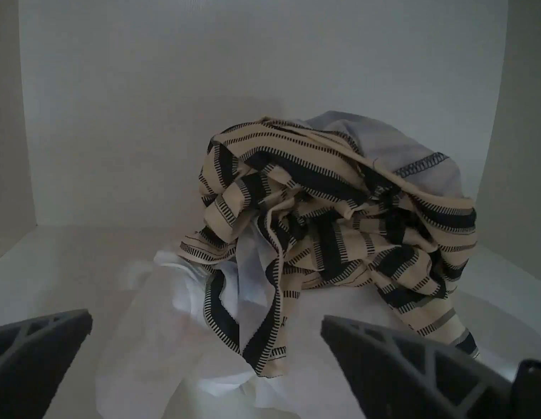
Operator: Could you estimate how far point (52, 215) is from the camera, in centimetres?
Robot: The depth is 62.3 centimetres.
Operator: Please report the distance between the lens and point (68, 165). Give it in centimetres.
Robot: The camera is 60.2 centimetres from point (68, 165).
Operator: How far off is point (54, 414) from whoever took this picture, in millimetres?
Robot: Somewhere near 246 millimetres.
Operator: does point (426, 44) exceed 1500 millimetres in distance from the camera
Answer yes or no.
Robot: no
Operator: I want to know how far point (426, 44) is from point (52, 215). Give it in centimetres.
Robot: Just about 81.4 centimetres.
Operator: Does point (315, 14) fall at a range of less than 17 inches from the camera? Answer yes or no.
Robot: no
